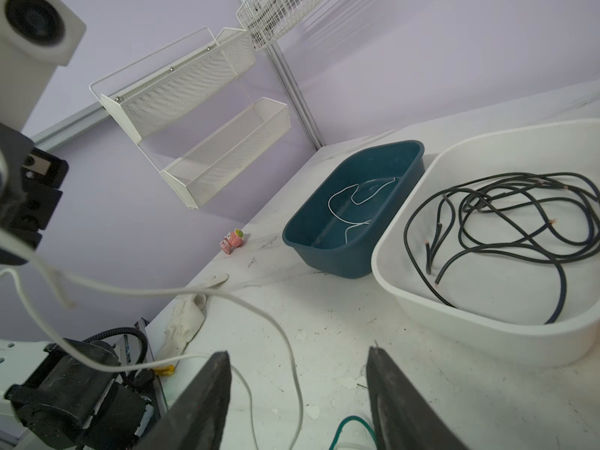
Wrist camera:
- how much distance between gripper fingers and the teal bin near x=386, y=169
Answer in mm. Number only.
= 434
- How far is it from the fingertips to the white bin near x=506, y=289 (mm)? Number only.
= 241
